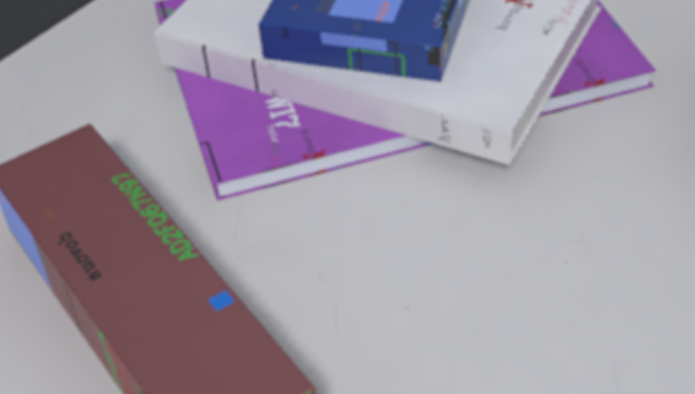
Camera-to-box at pixel [160, 319] range? Give it in millimeters.
Close to 435 mm.
what is distance of the surface at [403, 353] to the camera
Give it in millimeters.
About 465 mm from the camera.
What's the 3D distance the surface at [125, 259] to the surface at [433, 76]? Give it in millimeters.
It comes to 169 mm.
Which lies at the greater depth: the surface at [216, 52] or the surface at [125, 259]?
Farther: the surface at [216, 52]
The surface at [235, 388] and the surface at [433, 76]: which of them is farther from the lens?
Probably the surface at [433, 76].
How far are the surface at [601, 47] and the box at pixel [160, 319] from each other? Give it in millimeters.
Best guess: 275 mm.
What depth does the camera see the surface at [601, 47] at? Give it in millimeters.
Maybe 579 mm.
